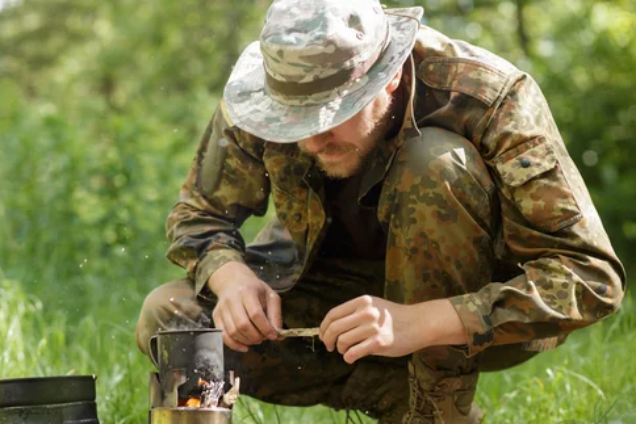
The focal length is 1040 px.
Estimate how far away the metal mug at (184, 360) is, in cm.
277.3
